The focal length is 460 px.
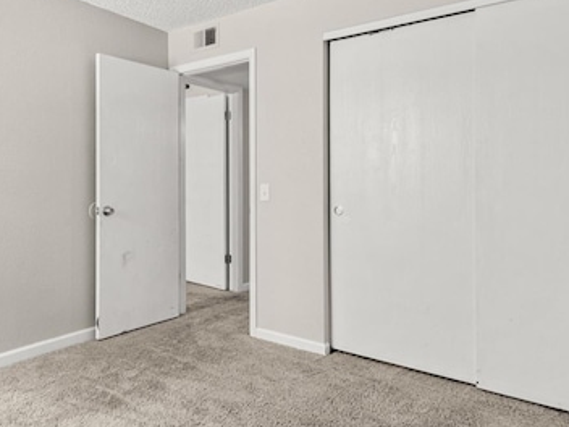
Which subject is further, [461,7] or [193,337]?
[193,337]

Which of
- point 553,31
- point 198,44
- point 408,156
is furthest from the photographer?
point 198,44

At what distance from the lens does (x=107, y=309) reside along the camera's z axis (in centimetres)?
314

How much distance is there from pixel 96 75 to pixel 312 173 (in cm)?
166

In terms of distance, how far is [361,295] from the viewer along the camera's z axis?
299 cm

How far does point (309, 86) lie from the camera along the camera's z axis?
302 cm

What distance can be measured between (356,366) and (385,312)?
36 cm

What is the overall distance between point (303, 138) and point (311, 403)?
1590 millimetres

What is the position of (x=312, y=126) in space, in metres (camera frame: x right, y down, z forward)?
(0.17, -0.58, 3.03)

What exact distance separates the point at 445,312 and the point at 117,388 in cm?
183

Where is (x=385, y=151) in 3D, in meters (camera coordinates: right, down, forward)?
(0.59, -0.38, 2.85)

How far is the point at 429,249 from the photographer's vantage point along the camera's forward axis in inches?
108

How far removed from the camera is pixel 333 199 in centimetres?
303

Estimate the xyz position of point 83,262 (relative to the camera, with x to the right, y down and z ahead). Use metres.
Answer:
(-1.42, 0.34, 3.09)

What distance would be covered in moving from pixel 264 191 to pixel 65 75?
5.18ft

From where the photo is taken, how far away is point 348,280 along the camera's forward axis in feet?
9.92

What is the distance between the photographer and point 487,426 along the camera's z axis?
2273mm

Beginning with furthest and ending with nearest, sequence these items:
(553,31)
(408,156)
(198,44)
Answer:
(198,44) > (408,156) > (553,31)

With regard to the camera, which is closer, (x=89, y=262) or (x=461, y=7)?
(x=461, y=7)

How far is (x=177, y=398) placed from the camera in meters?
2.35

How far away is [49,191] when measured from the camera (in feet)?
9.30

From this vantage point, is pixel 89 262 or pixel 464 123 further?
pixel 89 262

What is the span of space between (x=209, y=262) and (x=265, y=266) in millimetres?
1696
